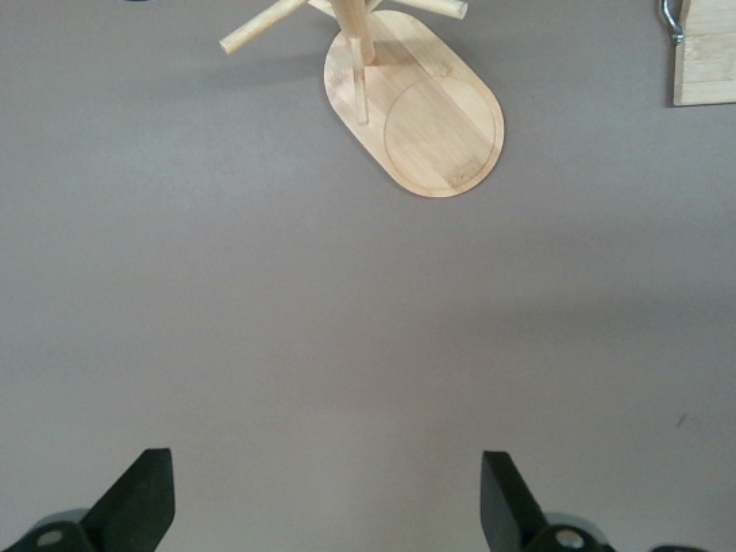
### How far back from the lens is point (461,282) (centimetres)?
60.4 centimetres or so.

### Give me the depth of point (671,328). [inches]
Somewhere near 23.6 inches.

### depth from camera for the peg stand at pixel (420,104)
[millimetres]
I'd estimate 563 millimetres.

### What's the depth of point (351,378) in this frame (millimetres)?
Somewhere near 632 millimetres.

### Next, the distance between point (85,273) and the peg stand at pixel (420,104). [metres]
Roughly 0.444 metres.

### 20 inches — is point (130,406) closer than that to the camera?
Nope.

